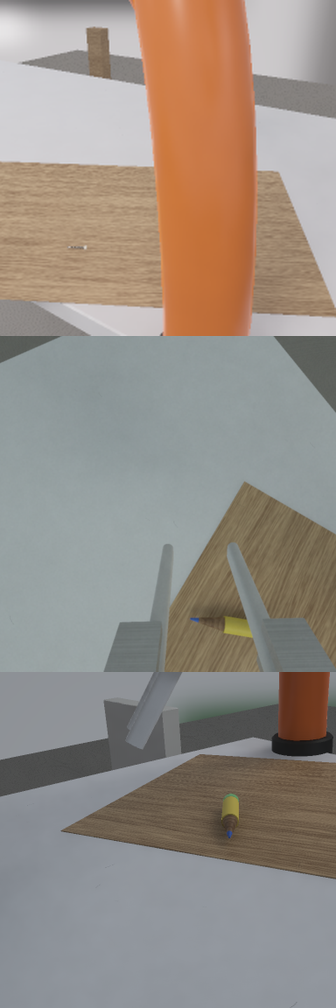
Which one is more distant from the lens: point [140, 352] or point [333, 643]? Point [140, 352] is further.
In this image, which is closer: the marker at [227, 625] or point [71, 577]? The marker at [227, 625], by the look of it.
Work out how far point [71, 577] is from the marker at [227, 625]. 19.4 centimeters
